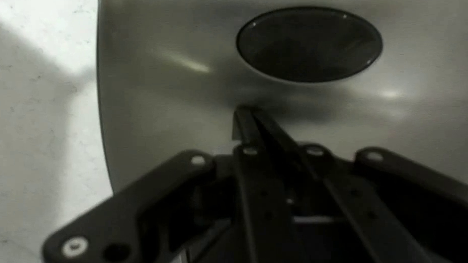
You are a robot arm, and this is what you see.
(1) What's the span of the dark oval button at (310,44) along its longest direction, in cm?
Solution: around 6.2 centimeters
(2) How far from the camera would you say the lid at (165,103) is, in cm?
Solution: The camera is 19.4 centimeters from the lid at (165,103).
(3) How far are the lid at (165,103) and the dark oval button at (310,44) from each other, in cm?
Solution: Close to 7.7 centimeters.
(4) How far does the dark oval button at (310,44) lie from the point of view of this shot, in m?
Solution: The dark oval button at (310,44) sits about 0.163 meters away.
